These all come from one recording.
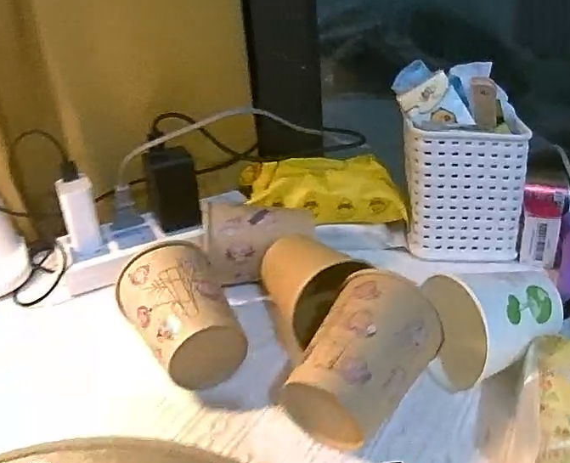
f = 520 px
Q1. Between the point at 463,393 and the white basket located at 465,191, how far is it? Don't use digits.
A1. Seventeen centimetres

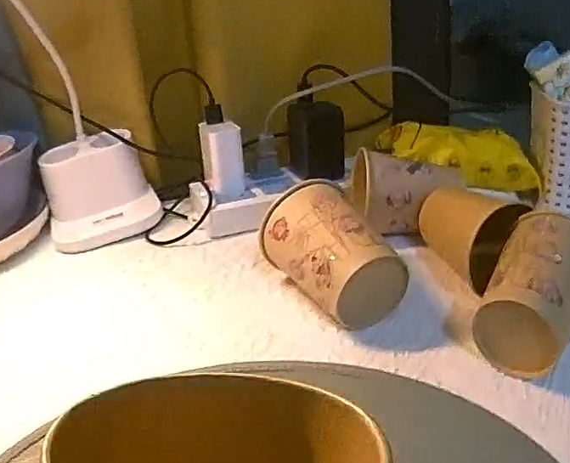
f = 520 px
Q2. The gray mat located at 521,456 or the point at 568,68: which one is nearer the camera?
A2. The gray mat located at 521,456

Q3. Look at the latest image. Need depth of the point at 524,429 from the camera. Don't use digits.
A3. Twenty-three centimetres

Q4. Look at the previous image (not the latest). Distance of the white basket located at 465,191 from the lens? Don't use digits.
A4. Forty-one centimetres

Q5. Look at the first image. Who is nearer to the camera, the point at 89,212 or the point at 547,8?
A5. The point at 89,212

